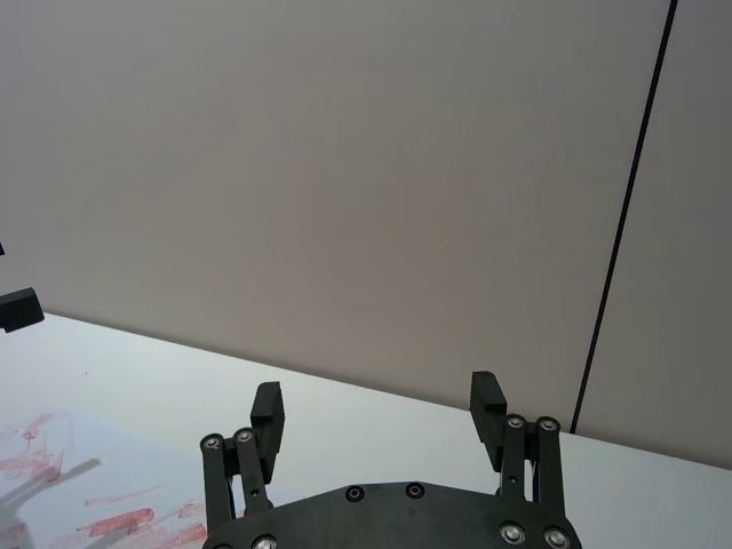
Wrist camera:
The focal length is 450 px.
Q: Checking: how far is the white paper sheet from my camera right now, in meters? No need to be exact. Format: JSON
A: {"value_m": 0.36}
